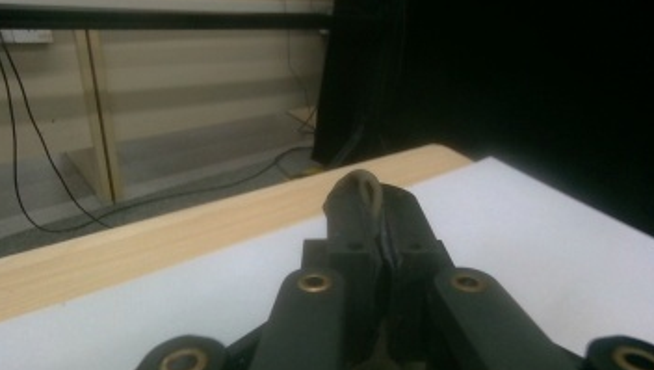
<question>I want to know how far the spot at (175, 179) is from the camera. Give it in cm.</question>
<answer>165.8cm.</answer>
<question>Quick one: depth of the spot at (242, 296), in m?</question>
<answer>0.333m.</answer>
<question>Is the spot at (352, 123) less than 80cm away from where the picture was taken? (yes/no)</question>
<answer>No.</answer>
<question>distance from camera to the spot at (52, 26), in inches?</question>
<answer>31.2in.</answer>
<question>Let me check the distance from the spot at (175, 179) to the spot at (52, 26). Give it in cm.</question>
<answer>91.6cm.</answer>
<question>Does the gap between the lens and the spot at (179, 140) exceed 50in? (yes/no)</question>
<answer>Yes.</answer>
